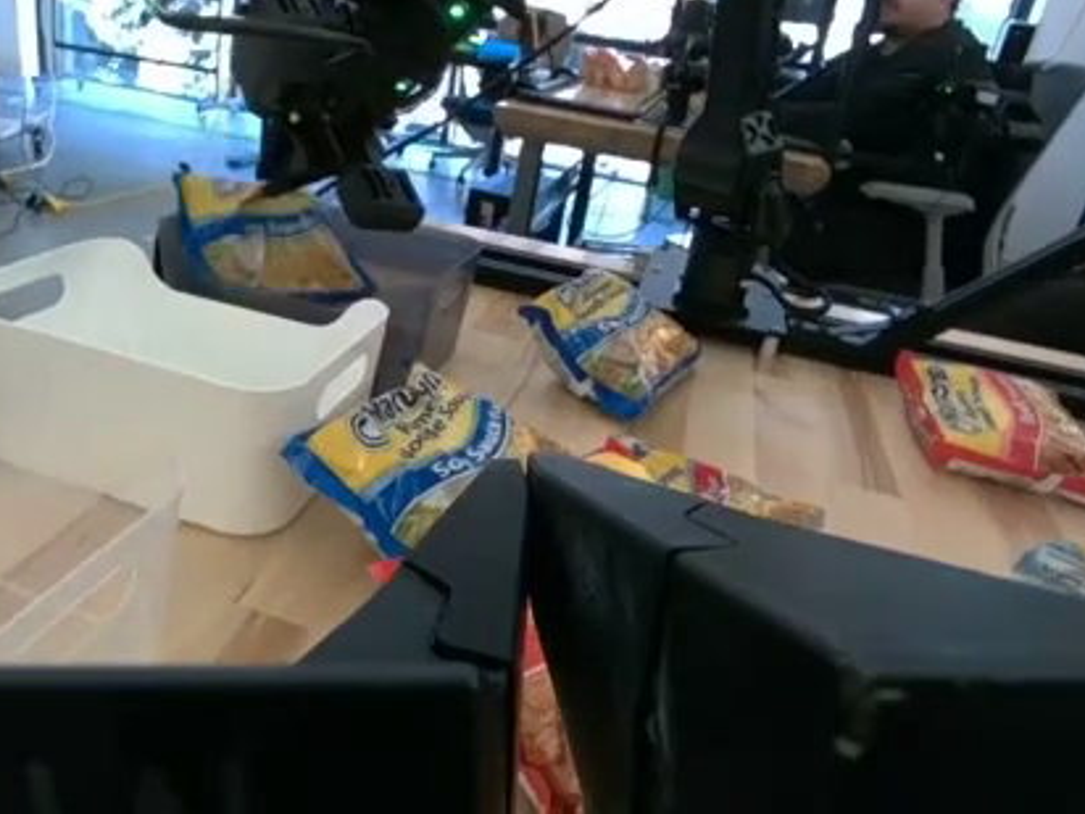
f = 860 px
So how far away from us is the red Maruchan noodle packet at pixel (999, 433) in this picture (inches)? 22.2 in
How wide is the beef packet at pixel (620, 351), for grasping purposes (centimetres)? 10.6 cm
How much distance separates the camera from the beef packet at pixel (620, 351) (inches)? 23.1 in
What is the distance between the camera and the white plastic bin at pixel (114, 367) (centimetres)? 37.9 cm
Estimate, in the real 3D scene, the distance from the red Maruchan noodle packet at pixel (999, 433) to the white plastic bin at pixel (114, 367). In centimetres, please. 55.2 cm
